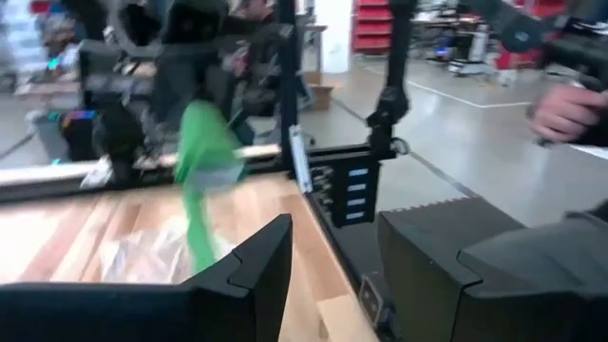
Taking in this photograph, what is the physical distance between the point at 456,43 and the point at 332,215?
5.04 m

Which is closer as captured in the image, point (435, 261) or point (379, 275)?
point (435, 261)

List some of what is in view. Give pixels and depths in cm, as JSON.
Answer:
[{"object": "bandage", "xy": [203, 156], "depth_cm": 19.8}]

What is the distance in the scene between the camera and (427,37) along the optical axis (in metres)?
5.03

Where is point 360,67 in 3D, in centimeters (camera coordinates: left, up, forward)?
(-93.8, 181.6, 528.8)

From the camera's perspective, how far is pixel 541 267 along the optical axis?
1.655ft

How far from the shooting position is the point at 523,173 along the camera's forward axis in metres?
2.33

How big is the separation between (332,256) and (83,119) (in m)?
2.34

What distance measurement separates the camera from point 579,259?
19.57 inches

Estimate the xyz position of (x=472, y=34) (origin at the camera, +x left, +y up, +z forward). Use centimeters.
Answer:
(-253.9, 211.4, 464.2)

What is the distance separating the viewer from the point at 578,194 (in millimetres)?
2048

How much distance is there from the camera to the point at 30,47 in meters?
3.13

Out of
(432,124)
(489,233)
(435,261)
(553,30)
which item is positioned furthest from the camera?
(432,124)

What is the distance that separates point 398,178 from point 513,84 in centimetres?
376.4

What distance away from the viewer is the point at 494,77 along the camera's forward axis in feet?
15.01

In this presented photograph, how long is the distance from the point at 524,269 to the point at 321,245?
34.5cm

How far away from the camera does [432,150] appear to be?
274.6 centimetres

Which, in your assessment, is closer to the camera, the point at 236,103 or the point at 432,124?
the point at 236,103
